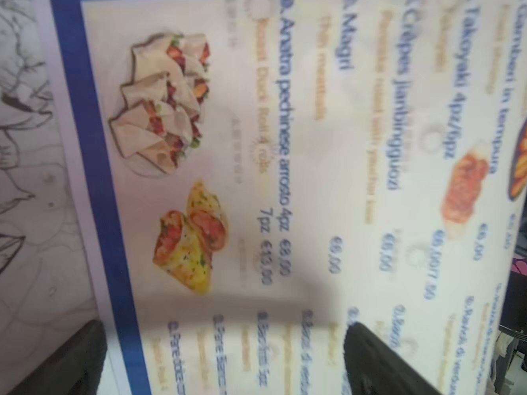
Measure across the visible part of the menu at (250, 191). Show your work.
True size ≈ 16.9 cm
Edge pixels: (74, 191), (526, 191)
Size in pixels = 526 − 74 = 452 px
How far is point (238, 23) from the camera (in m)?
0.077
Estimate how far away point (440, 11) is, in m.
0.082
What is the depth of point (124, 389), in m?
0.103
